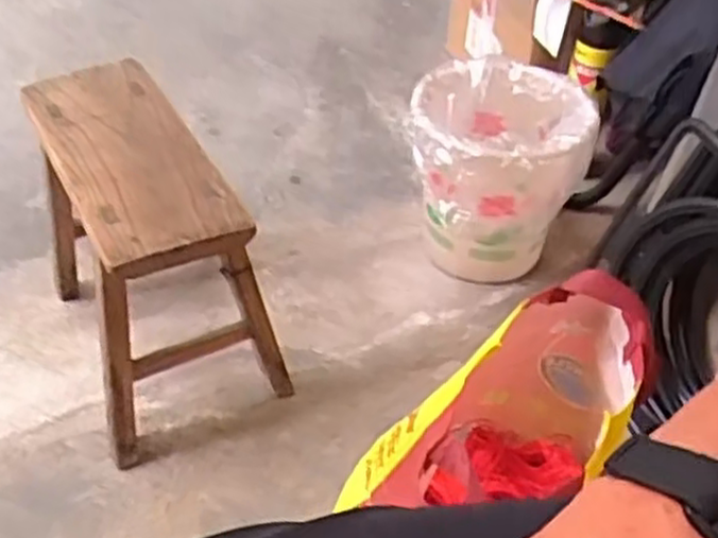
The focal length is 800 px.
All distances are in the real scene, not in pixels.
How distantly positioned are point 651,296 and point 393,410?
316 millimetres

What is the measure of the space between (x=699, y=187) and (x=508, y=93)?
0.296 meters

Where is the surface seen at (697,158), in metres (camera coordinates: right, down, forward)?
(0.337, -0.110, 0.808)

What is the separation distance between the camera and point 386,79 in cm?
140.3

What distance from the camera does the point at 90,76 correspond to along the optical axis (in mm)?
905

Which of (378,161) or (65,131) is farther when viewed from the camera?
(378,161)

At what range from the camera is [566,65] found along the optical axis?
1.060m

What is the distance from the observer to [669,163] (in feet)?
2.734

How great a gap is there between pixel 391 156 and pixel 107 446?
2.028ft

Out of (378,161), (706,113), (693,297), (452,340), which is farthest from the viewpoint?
(378,161)

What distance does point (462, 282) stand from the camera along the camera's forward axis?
1.063m

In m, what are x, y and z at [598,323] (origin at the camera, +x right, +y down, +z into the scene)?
(0.226, 0.051, 0.759)

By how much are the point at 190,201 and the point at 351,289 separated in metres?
0.378

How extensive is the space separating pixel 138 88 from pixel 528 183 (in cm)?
45.6

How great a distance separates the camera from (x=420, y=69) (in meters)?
1.421

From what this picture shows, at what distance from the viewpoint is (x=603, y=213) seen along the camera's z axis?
1.159 meters

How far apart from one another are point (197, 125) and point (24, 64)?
350 millimetres

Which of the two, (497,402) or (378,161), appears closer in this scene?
(497,402)

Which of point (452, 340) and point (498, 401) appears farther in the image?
point (452, 340)

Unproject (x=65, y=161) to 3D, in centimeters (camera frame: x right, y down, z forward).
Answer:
(-29.4, -10.7, 80.1)

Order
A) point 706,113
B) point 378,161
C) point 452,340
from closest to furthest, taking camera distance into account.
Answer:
point 706,113, point 452,340, point 378,161

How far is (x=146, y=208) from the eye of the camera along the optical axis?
741 millimetres

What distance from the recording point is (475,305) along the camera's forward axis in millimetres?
1044
